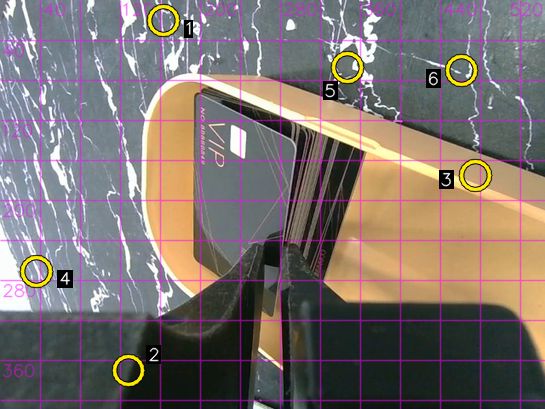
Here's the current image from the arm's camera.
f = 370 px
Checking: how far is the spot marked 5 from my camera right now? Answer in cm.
Around 14.4 cm
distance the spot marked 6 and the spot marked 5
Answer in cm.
Around 4.2 cm
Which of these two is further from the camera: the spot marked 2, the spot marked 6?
The spot marked 6
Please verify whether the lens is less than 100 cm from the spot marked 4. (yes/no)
Yes
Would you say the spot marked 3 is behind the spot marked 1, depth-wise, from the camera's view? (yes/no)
No
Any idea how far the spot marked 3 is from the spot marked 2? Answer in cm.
Around 9.0 cm
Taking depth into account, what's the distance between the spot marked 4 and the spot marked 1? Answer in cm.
Around 42.3 cm
